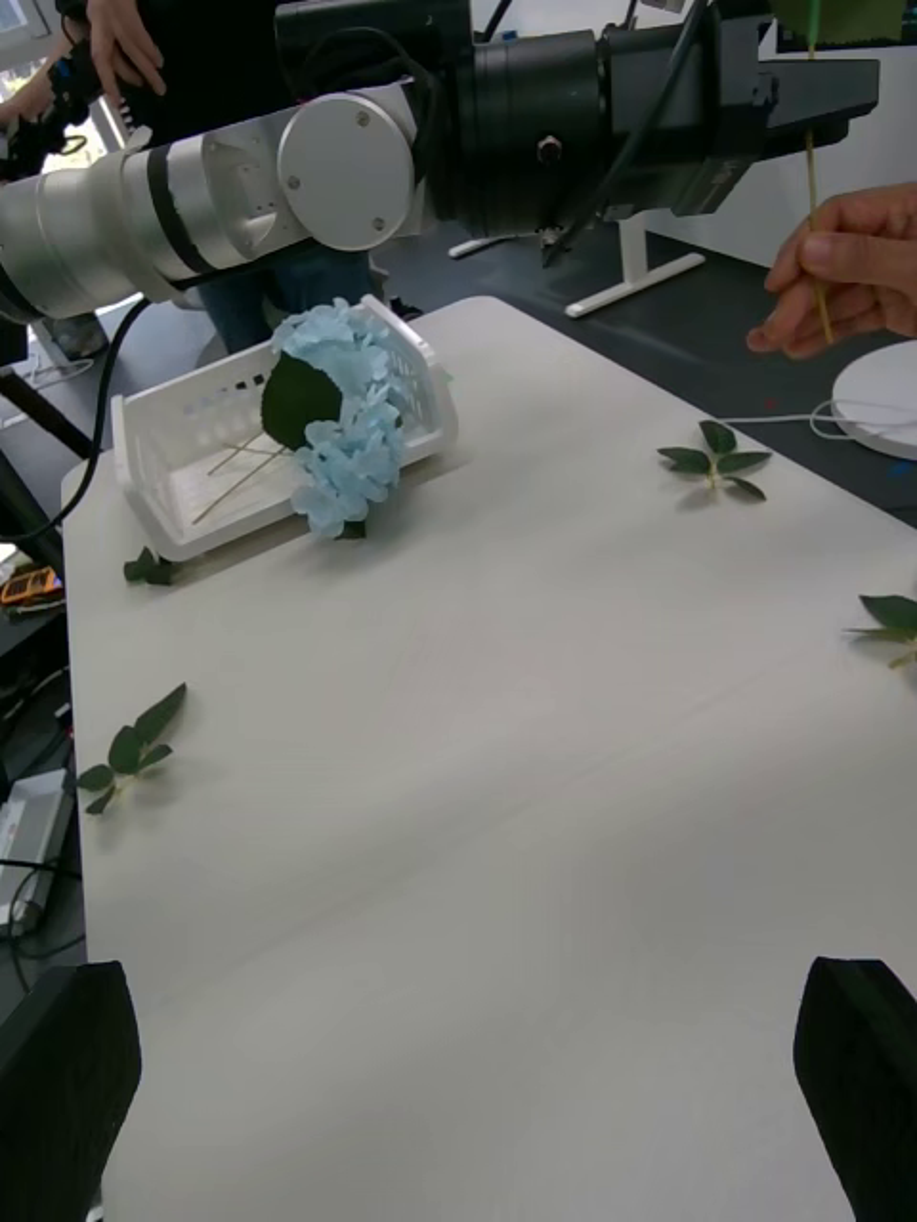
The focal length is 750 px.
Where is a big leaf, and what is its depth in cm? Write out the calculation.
Location: (295, 396)
Edges: (281, 444), (318, 371)
Apparent span = √((318 − 281)² + (444 − 371)²) = 82 px
Actual span ≈ 8.3 cm
Depth = focal length × actual span ÷ apparent span = 750 × 8.3 ÷ 82 = 75.9 cm
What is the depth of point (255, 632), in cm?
73.8
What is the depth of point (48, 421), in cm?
132.2
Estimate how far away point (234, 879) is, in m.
0.541
